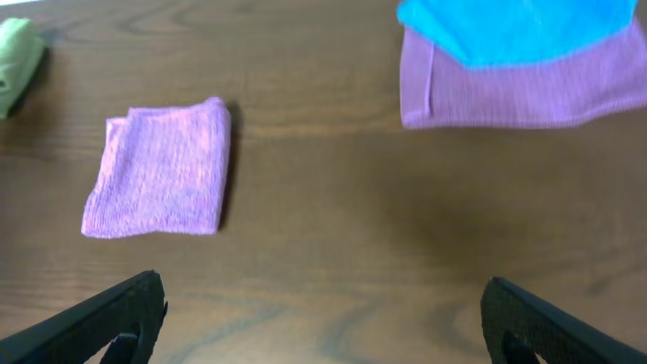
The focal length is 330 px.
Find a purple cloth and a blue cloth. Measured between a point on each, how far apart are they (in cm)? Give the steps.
Purple cloth: at (156, 193), depth ≈ 34.6 cm
Blue cloth: at (495, 33), depth ≈ 36.8 cm
Difference across the image ≈ 41.4 cm
Depth difference = 36.8 - 34.6 = 2.2 cm
Distance = √(difference across the image² + depth difference²) = √(41.4² + 2.2²) = 41.5 cm
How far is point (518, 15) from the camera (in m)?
0.370
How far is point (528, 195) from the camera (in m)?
0.310
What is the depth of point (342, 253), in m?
0.310
